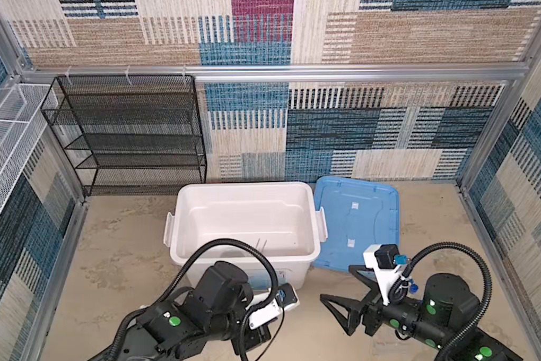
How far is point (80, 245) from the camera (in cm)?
110.7
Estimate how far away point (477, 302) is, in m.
0.546
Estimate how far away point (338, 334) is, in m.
0.931
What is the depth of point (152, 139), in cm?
113.8
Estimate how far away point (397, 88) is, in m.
1.049
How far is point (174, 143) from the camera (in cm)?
114.8
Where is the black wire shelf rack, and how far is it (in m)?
(116, 132), 1.117 m
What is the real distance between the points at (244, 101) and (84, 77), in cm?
39.1
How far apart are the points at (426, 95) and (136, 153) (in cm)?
82.0
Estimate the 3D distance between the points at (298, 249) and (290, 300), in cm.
44.1
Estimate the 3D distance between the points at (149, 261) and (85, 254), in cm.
18.9
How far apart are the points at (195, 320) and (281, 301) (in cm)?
14.0
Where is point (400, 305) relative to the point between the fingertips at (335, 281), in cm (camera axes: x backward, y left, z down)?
8.9, -8.5, 2.5
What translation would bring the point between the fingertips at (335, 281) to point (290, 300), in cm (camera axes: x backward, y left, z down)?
8.9, 8.7, 1.8
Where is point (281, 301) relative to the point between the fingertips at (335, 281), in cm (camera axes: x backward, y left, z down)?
8.8, 10.2, 1.9
